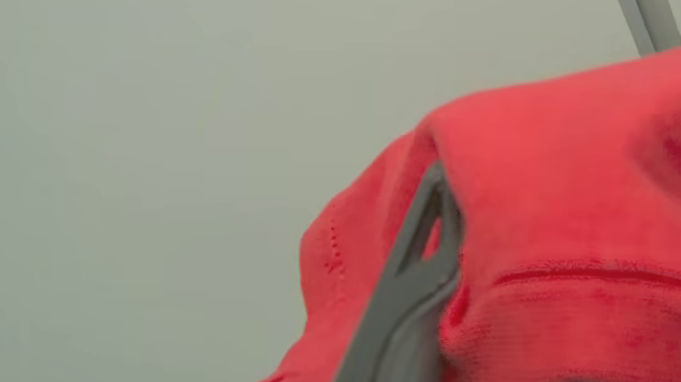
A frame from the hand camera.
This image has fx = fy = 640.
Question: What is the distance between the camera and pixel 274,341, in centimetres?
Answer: I'd estimate 56.3 cm.

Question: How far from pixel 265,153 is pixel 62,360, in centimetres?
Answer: Looks like 20.7 cm.

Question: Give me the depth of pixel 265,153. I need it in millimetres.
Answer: Roughly 533 mm.

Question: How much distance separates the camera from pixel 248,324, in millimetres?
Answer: It's roughly 552 mm from the lens.

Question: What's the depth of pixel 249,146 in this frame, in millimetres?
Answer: I'd estimate 526 mm.

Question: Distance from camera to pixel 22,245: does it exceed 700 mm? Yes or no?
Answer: No.

